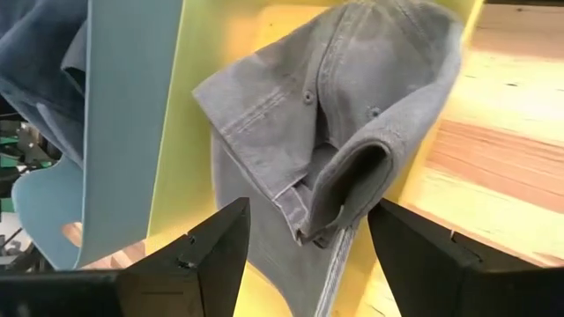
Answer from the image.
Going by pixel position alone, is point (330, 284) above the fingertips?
No

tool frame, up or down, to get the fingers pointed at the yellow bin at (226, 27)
up

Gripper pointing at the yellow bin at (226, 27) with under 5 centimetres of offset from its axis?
No

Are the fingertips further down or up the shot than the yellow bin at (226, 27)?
Down

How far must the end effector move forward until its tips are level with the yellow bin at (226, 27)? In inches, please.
6.4

